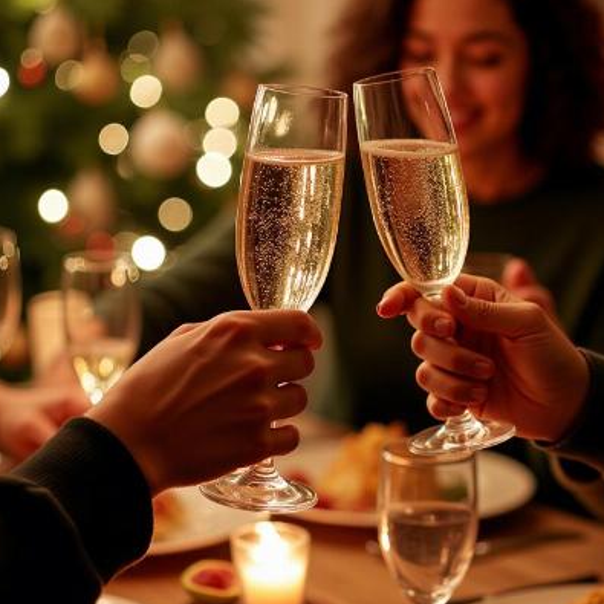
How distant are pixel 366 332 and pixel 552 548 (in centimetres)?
86

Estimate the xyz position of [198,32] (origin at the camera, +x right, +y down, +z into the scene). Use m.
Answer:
(-0.24, -0.63, 3.26)

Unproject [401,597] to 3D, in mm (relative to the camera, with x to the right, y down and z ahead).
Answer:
(105, 311, 1476)

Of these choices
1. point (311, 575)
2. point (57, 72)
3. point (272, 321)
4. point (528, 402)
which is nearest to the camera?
point (272, 321)

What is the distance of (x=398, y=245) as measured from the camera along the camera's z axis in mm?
1111

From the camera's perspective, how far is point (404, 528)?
3.99ft

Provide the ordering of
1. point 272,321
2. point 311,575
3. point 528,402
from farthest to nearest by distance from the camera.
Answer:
point 311,575 > point 528,402 > point 272,321

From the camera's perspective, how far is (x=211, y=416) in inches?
38.2

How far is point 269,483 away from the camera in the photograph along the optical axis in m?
1.04

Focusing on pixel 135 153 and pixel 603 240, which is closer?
pixel 603 240

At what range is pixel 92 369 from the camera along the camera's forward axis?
165 centimetres

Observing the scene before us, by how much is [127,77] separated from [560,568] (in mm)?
1940

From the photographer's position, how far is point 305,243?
1028 millimetres

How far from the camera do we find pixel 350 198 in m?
2.45

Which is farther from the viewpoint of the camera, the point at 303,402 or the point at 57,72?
the point at 57,72

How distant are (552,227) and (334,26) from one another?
1.83 ft

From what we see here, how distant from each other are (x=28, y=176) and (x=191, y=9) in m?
0.53

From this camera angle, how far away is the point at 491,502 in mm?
1736

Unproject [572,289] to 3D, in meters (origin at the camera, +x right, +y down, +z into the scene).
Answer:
(0.47, -0.02, 2.40)

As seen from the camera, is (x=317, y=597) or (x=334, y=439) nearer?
(x=317, y=597)

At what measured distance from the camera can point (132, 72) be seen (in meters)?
3.20

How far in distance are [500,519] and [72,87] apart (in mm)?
1748

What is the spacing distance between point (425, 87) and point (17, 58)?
81.6 inches
